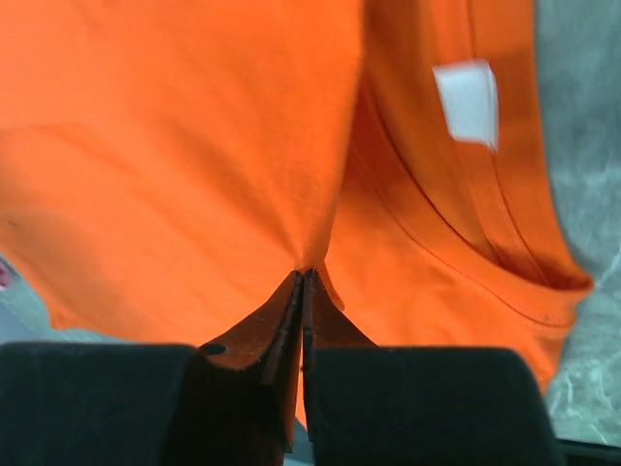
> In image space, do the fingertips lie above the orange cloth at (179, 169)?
No.
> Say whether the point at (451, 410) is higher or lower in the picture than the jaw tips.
Lower.
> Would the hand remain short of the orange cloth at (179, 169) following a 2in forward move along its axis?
Yes.
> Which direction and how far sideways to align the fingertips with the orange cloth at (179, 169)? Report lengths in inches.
Left: 3.1in.
